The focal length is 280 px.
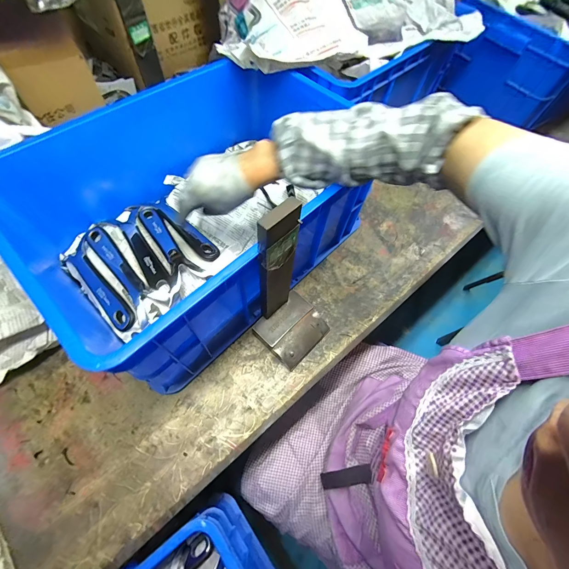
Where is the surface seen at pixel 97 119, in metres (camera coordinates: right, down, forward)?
(-0.308, -0.272, 0.467)

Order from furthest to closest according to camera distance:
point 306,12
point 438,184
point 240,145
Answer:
1. point 240,145
2. point 306,12
3. point 438,184

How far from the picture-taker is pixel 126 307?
16.55 inches

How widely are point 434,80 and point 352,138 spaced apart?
59.6cm

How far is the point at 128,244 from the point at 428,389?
0.48 m

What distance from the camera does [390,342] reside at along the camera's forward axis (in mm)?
1313

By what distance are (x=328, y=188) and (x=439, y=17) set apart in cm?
65.9

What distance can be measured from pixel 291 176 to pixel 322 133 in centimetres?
5.8

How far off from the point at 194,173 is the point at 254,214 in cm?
17.8

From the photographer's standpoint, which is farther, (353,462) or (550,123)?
(550,123)

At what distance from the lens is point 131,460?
389mm

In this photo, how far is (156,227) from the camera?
0.48m

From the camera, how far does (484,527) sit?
0.19 m

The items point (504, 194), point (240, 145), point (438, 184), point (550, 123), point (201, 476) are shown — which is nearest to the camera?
point (504, 194)

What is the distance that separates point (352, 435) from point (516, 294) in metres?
0.34

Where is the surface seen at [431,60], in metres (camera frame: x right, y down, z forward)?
(0.322, -0.492, 0.620)

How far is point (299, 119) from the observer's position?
1.064 ft

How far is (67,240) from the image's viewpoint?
49.8 cm

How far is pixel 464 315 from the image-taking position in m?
1.34

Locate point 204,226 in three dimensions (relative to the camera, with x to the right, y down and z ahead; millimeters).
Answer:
(-144, -104, 511)

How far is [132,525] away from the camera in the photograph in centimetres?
35.8

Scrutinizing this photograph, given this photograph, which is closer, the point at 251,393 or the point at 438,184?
the point at 438,184

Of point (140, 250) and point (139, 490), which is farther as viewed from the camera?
point (140, 250)
